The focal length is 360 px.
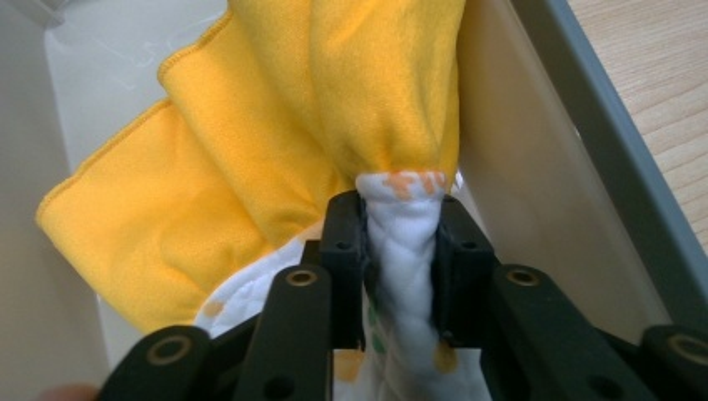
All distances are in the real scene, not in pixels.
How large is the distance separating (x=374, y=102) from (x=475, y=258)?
3.9cm

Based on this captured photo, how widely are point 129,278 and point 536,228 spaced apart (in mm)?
133

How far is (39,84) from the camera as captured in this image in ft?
0.57

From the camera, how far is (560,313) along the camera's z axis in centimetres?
6.1

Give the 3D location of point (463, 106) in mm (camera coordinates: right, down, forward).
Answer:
(43, -36, 138)

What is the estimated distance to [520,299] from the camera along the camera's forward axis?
65mm

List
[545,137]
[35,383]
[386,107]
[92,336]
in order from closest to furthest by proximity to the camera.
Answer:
[386,107], [545,137], [35,383], [92,336]

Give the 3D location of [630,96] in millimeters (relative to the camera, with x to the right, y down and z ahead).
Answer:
(135, -50, 173)

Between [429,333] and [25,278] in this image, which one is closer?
[429,333]

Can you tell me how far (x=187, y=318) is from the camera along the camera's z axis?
11.1 cm

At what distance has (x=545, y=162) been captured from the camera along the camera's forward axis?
10.5 centimetres

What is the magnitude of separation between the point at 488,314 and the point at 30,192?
0.18 meters

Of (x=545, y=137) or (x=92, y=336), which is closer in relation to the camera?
(x=545, y=137)

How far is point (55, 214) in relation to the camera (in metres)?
0.13

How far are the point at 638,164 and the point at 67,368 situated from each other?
0.19 meters

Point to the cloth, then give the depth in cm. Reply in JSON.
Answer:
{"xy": [276, 126], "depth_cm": 10.4}

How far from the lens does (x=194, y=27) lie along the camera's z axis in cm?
18.6

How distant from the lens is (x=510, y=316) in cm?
6.2
